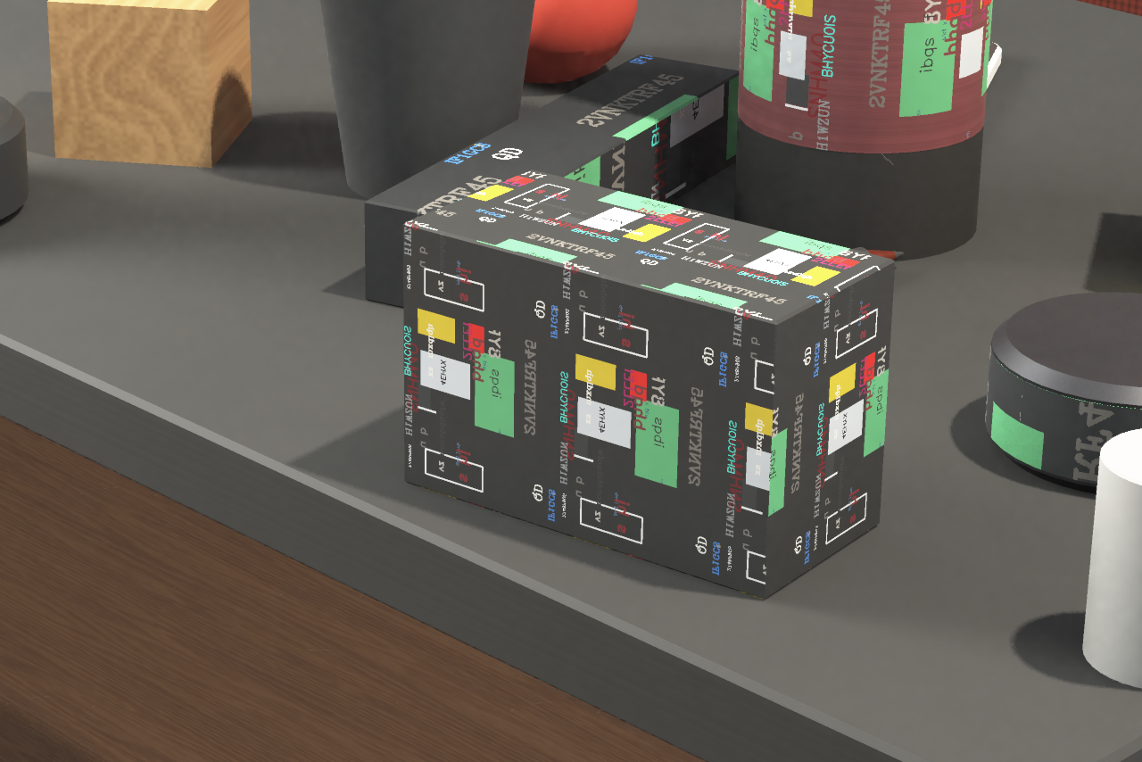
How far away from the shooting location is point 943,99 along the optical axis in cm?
104.3

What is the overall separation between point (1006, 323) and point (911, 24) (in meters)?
0.157

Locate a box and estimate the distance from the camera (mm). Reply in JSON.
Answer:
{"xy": [647, 376], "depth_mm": 813}

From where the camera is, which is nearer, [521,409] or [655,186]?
[521,409]

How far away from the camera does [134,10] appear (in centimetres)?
112.3

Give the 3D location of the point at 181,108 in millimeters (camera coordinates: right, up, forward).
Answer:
(-146, 102, 1135)

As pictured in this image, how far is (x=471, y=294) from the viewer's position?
842 millimetres

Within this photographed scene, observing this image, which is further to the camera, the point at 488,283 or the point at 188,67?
the point at 188,67

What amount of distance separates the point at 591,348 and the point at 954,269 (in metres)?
0.266

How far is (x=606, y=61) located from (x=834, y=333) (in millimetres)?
449

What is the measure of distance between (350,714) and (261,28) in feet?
4.395

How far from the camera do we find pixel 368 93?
108.9 cm

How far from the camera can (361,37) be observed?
1.079 m

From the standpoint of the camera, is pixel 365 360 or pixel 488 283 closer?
pixel 488 283

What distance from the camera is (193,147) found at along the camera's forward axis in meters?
1.140

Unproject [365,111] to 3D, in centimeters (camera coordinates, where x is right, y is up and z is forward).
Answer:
(-7.4, 9.7, 109.4)

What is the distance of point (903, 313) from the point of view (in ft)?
3.322

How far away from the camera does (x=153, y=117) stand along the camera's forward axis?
3.734 feet
